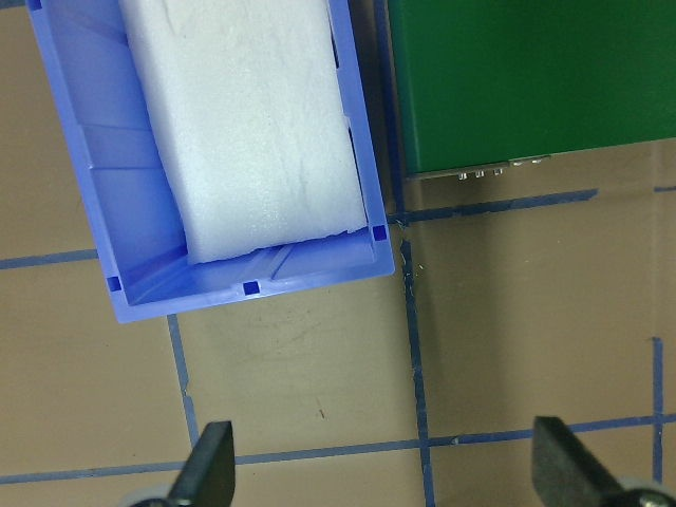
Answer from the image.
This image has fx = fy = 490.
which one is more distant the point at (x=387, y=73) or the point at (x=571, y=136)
the point at (x=387, y=73)
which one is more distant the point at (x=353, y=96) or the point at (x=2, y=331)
the point at (x=2, y=331)
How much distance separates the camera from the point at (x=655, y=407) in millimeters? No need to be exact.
497 mm
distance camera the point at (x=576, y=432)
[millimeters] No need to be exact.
505 mm
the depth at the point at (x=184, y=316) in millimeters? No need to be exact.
494 mm
